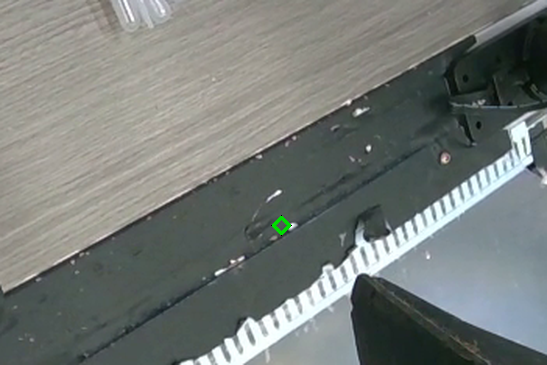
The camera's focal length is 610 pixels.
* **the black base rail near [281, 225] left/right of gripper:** Right.
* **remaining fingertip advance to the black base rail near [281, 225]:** 19 cm.
